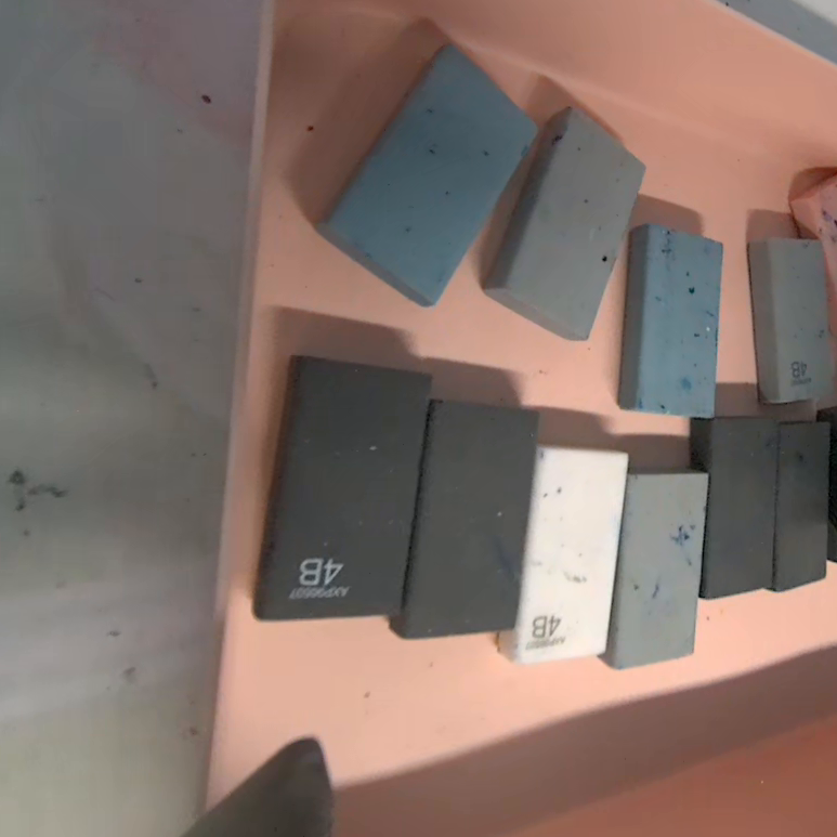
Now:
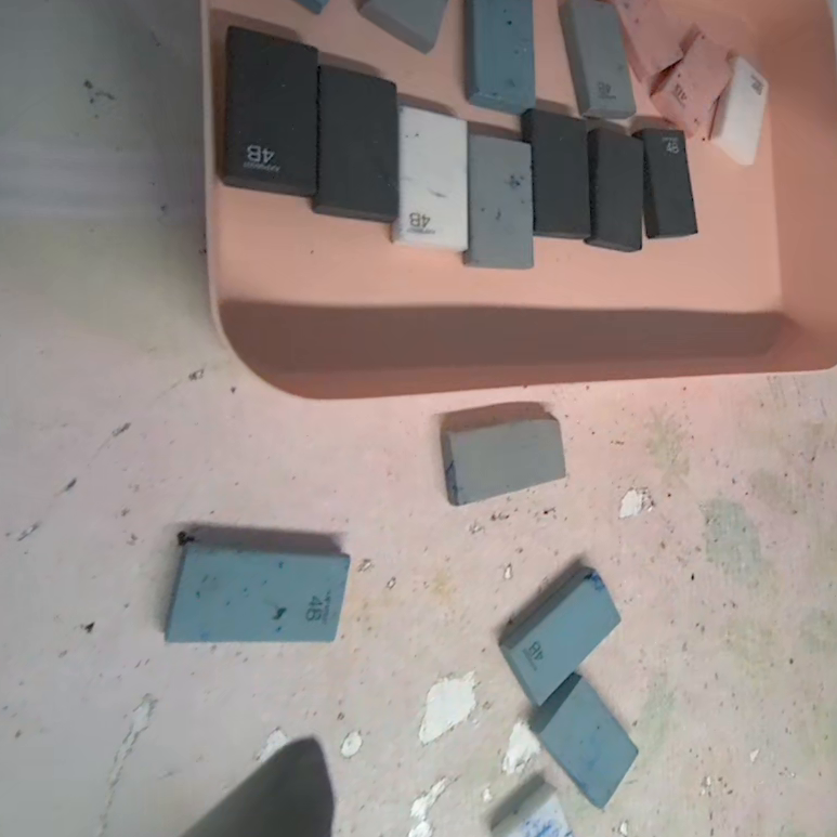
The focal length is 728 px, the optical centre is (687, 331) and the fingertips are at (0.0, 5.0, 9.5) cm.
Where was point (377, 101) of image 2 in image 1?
[509, 449]
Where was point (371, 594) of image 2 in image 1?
out of view
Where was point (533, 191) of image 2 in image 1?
[704, 542]
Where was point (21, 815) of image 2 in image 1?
out of view
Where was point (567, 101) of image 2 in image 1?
[745, 380]
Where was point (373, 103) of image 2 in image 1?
[502, 453]
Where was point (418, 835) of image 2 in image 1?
out of view
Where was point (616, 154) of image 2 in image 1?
[803, 456]
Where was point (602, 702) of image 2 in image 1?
out of view
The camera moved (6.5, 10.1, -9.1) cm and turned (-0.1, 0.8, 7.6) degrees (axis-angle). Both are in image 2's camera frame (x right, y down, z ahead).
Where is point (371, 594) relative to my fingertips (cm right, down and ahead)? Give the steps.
In image 1: out of view, so can't triangulate
Estimated depth ≈ 24.4 cm
Right of the camera ≈ -10.5 cm
Down from the camera ≈ 8.2 cm
From the fingertips = (right, down, depth) - fingertips = (-10.5, 8.2, 24.4) - (0.0, 5.0, 9.5) = (-10.5, 3.2, 14.9) cm
Between the fingers? no
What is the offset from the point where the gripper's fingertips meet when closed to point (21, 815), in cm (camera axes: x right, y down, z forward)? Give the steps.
In image 1: out of view, so can't triangulate
Estimated depth ≈ 18.4 cm
Right of the camera ≈ -16.9 cm
Down from the camera ≈ 11.4 cm
From the fingertips = (right, down, depth) - fingertips = (-16.9, 11.4, 18.4) - (0.0, 5.0, 9.5) = (-16.9, 6.4, 8.9) cm
Between the fingers? no
